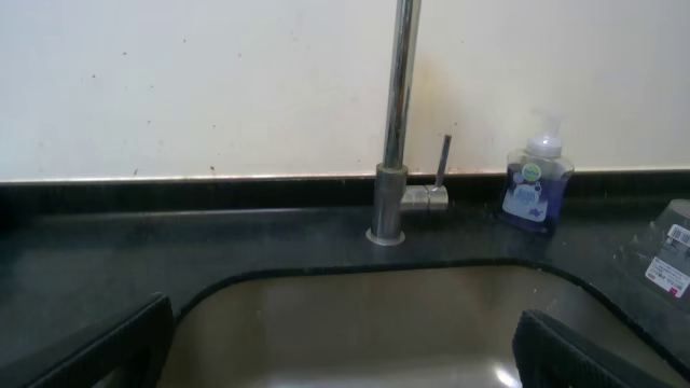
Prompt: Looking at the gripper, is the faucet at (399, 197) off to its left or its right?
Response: Right

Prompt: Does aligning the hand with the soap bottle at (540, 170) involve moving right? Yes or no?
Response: Yes

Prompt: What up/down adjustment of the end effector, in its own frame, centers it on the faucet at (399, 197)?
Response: 12cm down

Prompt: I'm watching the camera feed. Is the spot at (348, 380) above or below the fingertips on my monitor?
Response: Below

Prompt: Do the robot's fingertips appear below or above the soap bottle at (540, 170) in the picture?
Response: Below

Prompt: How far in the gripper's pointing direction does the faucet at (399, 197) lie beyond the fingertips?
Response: 29cm

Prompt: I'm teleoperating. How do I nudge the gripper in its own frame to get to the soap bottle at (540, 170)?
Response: 25cm to the right / 11cm down / 35cm forward

